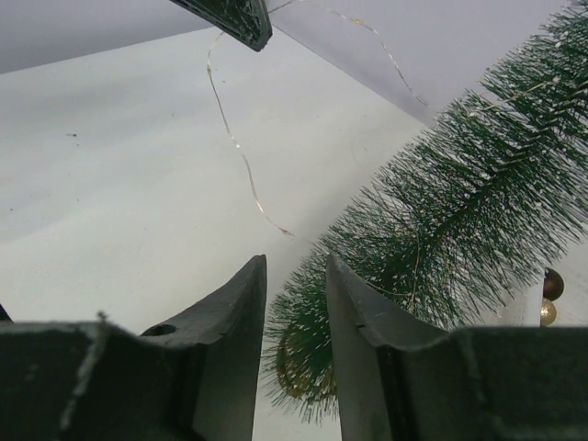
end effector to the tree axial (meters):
0.05
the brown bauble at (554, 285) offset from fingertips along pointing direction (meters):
0.14
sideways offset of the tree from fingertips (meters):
right: 0.10
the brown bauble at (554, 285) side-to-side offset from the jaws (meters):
right: 0.33
